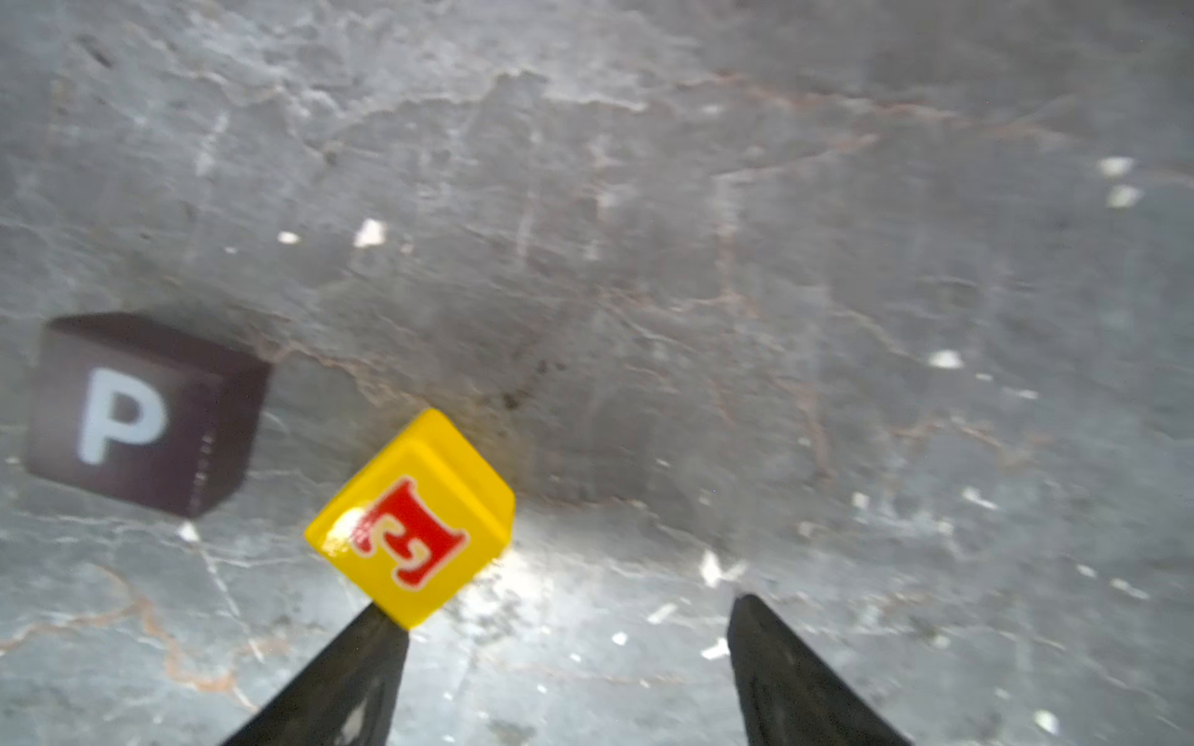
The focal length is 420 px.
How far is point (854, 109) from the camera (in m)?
0.090
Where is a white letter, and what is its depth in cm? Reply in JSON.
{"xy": [106, 428], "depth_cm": 7.7}
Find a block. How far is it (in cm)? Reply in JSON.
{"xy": [416, 524], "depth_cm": 8.0}
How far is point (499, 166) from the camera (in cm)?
8.6
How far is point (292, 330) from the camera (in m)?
0.090
